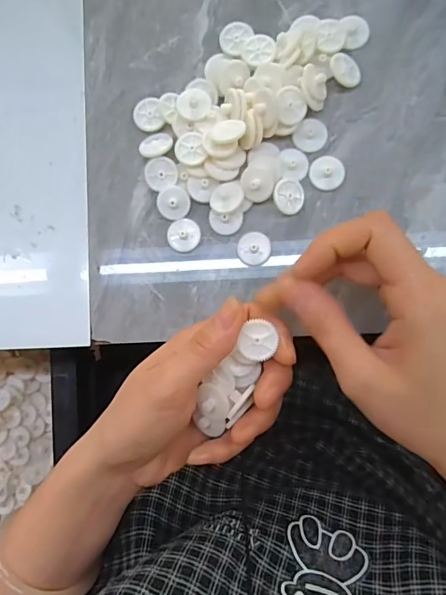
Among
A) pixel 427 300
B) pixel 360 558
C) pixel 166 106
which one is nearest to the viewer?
pixel 427 300

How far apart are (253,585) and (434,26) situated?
34.4cm

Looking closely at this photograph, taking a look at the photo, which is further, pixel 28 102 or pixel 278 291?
pixel 28 102

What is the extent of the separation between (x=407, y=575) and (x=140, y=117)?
1.016ft

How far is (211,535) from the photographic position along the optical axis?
24.2cm

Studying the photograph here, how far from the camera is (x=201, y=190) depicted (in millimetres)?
279

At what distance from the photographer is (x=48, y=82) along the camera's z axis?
297mm

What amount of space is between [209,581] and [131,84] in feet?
0.98

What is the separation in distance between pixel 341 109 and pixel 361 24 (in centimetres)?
5.5

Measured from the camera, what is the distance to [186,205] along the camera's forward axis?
28.0cm

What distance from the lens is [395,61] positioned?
0.905ft

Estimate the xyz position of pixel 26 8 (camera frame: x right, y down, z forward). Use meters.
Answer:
(-0.137, -0.201, 0.303)

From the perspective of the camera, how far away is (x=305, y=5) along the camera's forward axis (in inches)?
11.23

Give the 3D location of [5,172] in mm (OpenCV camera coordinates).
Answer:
(-149, -86, 298)

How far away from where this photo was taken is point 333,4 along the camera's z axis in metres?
0.28

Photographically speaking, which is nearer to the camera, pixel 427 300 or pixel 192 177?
pixel 427 300

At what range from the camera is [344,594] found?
224 millimetres

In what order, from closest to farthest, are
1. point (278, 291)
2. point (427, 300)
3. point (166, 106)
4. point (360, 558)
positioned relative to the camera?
point (427, 300)
point (278, 291)
point (360, 558)
point (166, 106)

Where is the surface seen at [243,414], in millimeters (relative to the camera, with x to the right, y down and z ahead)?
(11, 63, 235)

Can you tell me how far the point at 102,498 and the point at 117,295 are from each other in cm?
12.2

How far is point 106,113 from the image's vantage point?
29.3 centimetres

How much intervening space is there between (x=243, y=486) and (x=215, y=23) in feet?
1.07

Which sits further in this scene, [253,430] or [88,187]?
[88,187]
